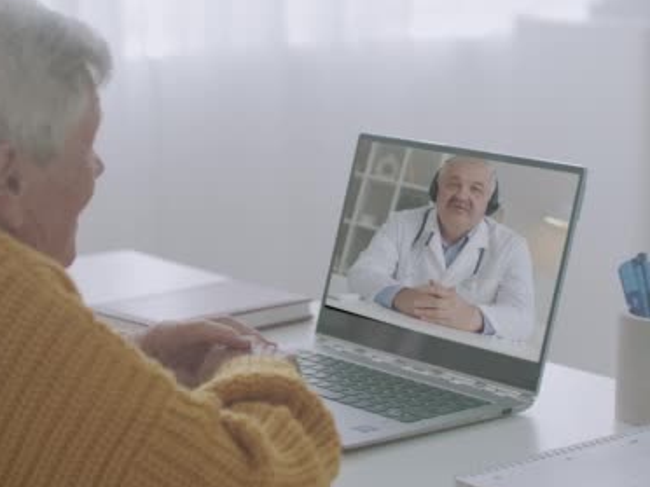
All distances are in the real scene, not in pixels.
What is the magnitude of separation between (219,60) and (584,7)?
3.37 ft

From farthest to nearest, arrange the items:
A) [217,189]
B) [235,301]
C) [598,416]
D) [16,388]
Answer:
[217,189]
[235,301]
[598,416]
[16,388]

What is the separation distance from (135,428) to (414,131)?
8.28 feet

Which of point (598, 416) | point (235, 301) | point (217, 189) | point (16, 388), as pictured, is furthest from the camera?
point (217, 189)

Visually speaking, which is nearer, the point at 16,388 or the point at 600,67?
the point at 16,388

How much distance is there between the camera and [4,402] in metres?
1.18

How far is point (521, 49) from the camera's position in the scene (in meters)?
3.71

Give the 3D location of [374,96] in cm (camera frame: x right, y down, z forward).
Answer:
(12, -36, 355)

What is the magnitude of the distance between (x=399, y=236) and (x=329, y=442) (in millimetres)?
416

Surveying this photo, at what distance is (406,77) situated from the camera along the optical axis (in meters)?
3.58

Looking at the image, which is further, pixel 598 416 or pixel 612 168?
pixel 612 168

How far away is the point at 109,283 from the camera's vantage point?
207cm

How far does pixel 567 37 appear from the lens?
12.1 ft

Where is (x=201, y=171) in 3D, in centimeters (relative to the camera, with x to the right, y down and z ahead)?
(-28, -16, 333)

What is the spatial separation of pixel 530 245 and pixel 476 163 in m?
0.12

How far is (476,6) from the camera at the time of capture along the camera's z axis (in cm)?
362

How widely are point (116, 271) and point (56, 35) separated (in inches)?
36.5

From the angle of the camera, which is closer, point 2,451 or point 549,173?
point 2,451

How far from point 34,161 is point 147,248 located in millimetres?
2004

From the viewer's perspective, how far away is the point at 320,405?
1.31 metres

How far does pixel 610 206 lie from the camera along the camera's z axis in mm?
3761

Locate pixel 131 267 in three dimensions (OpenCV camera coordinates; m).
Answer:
(-0.29, 0.04, 2.19)

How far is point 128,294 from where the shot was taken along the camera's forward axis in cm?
201
